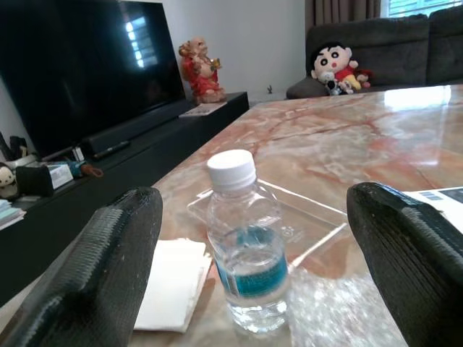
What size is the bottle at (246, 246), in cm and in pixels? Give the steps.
Real size: about 13.8 cm
Opposite edges: (235, 149), (257, 332)
Size in pixels = sqrt((257 - 235)^2 + (332 - 149)^2) = 184 px
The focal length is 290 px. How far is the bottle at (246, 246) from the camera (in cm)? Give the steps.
Depth = focal length * real size / size in pixels = 290 * 13.8 / 184 = 21.8 cm
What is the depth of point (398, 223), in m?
0.07
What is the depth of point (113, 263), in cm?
6.1
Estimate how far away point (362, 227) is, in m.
0.09
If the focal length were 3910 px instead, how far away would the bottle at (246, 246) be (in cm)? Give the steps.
Depth = focal length * real size / size in pixels = 3910 * 13.8 / 184 = 293.2 cm
